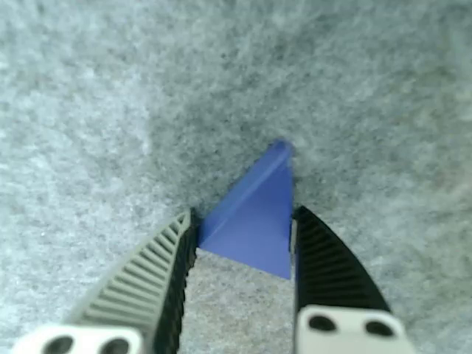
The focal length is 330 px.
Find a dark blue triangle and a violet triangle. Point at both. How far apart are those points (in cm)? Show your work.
Dark blue triangle: at (255, 221), depth ≈ 11.2 cm
Violet triangle: at (258, 202), depth ≈ 10.7 cm
Difference in the image plane ≈ 0.7 cm
Depth difference = 11.2 − 10.7 = 0.5 cm
Straight-line distance = √(difference in the image plane² + depth difference²) = √(0.7² + 0.5²) = 0.9 cm
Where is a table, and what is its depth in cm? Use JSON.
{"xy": [111, 88], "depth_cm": 8.7}
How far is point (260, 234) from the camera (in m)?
0.116
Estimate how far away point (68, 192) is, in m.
0.106
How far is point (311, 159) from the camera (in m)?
0.107
